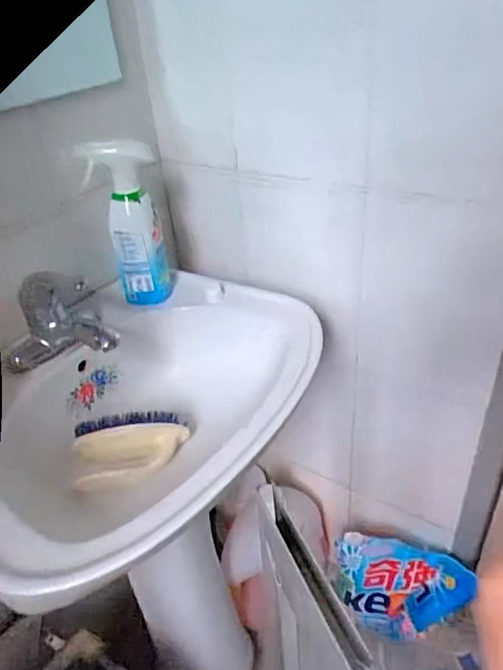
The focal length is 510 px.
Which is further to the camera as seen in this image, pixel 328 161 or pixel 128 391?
pixel 128 391

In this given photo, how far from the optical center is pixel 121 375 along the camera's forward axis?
2.392 ft

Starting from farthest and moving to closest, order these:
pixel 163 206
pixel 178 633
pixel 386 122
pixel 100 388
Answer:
pixel 178 633 → pixel 163 206 → pixel 100 388 → pixel 386 122

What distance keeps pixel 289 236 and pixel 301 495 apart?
49.8cm

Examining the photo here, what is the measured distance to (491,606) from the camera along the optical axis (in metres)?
0.128

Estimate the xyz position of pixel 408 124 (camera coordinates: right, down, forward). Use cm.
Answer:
(19.7, -26.5, 64.0)

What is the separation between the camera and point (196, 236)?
88.3 centimetres

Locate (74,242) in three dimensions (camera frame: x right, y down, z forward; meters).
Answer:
(-0.257, -0.134, 0.737)

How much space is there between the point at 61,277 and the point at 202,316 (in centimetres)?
21.5

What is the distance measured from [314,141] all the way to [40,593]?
574 millimetres

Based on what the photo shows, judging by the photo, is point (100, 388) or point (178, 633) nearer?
point (100, 388)

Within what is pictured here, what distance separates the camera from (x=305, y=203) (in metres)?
0.744

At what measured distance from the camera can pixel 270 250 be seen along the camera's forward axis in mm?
833

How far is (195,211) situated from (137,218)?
0.587 ft

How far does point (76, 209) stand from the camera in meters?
0.706

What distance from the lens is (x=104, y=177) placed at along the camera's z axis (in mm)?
676

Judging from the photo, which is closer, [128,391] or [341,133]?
[341,133]

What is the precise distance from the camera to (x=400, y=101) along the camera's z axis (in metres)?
0.610

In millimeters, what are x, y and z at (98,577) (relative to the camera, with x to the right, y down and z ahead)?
(-125, 197, 414)

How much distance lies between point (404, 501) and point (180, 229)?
2.136ft

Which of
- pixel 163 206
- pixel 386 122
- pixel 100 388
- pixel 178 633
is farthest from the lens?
pixel 178 633

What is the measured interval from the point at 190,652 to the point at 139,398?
601mm

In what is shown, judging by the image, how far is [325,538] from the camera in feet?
3.219
